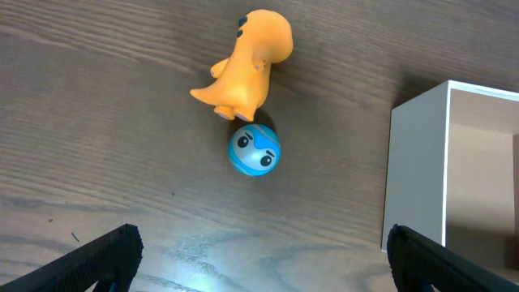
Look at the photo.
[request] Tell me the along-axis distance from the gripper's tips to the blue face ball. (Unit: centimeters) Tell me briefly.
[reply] Around 17.3 cm forward.
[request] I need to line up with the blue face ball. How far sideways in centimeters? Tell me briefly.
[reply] Estimate: 0.6 cm left.
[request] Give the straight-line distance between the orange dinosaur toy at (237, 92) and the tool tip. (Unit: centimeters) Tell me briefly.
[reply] Something like 20.9 cm.
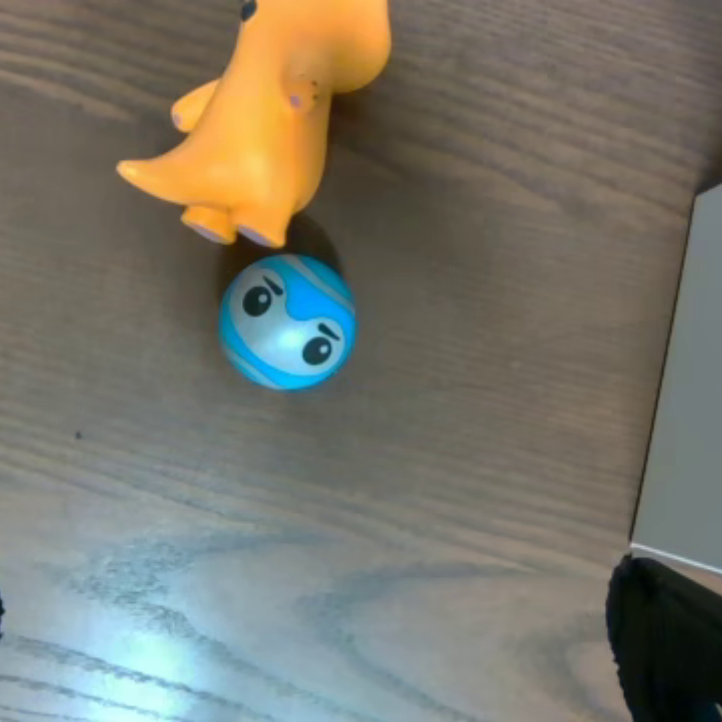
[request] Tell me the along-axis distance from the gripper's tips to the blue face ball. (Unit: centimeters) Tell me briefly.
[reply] Around 16.5 cm forward.
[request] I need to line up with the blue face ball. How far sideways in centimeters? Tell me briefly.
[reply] Estimate: 0.3 cm left.
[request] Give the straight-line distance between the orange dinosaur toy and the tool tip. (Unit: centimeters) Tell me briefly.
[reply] Something like 20.2 cm.
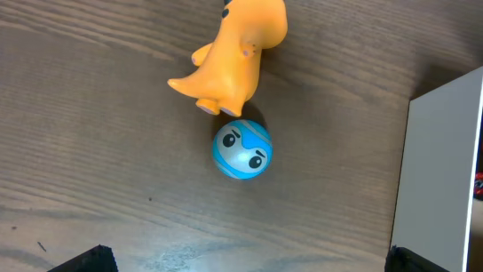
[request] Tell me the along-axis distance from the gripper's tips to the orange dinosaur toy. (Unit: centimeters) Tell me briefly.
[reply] Around 20.0 cm forward.
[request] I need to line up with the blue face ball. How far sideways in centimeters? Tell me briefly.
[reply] Estimate: 0.4 cm left.
